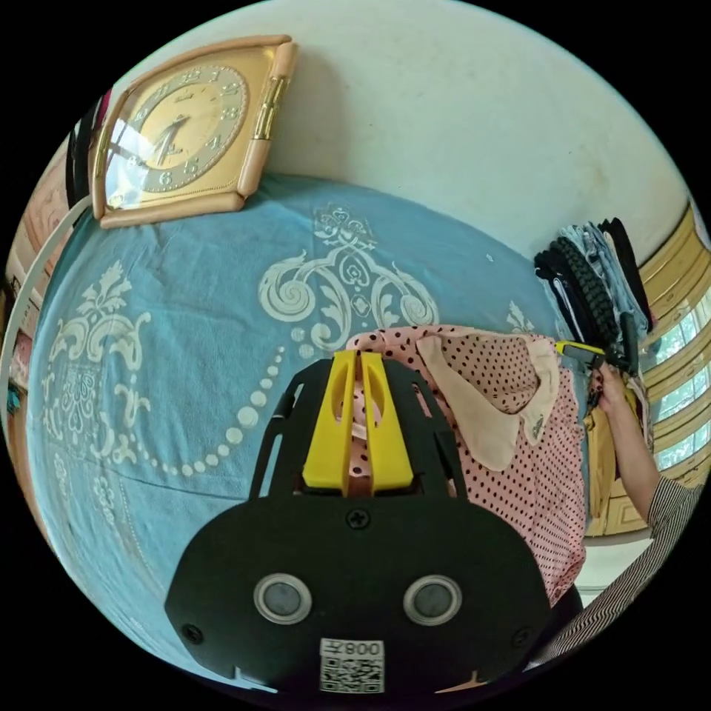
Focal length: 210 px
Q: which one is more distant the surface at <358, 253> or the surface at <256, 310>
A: the surface at <358, 253>
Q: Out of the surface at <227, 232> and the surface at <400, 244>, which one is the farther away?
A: the surface at <400, 244>
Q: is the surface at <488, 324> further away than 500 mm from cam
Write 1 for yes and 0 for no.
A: 0
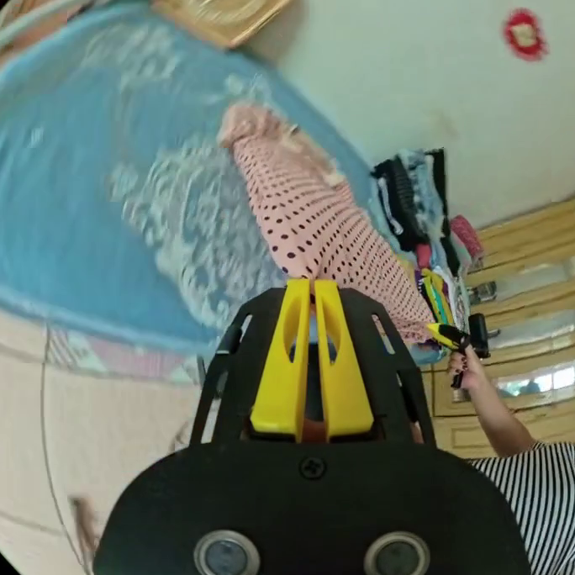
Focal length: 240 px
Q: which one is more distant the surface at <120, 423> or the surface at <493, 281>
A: the surface at <493, 281>
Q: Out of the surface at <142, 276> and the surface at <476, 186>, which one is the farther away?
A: the surface at <476, 186>
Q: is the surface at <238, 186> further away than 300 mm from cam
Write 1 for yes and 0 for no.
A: 1
